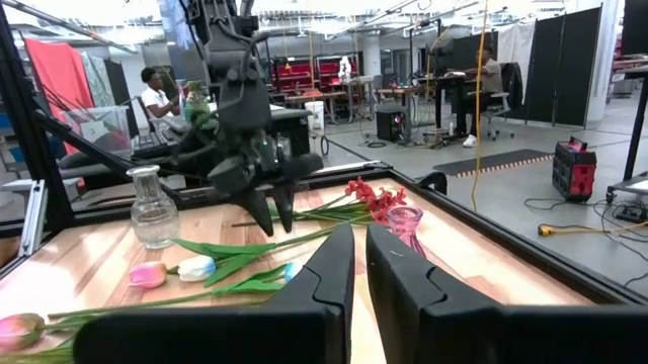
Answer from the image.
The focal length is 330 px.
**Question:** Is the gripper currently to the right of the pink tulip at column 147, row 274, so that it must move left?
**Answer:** Yep.

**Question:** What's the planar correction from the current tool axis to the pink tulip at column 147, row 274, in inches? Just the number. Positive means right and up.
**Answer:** -10.1, -8.4

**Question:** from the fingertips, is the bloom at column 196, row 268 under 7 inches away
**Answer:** Nope.

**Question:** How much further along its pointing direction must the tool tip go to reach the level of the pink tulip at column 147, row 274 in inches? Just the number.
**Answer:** 10.6

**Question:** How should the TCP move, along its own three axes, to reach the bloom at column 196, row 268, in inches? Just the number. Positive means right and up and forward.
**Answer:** -7.6, -8.3, 11.1

